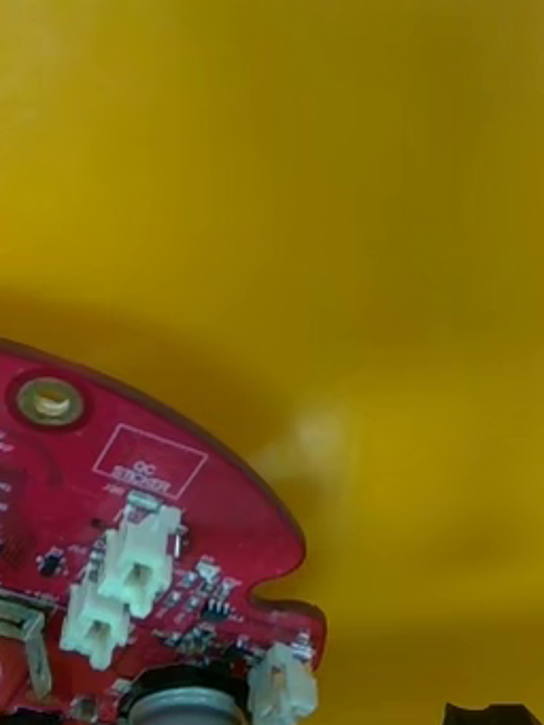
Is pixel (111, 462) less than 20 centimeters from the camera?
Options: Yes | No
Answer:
Yes
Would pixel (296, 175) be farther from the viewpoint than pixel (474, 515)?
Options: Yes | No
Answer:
No
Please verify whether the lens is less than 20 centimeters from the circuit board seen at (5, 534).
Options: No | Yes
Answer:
Yes
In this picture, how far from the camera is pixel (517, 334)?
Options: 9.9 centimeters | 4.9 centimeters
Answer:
9.9 centimeters
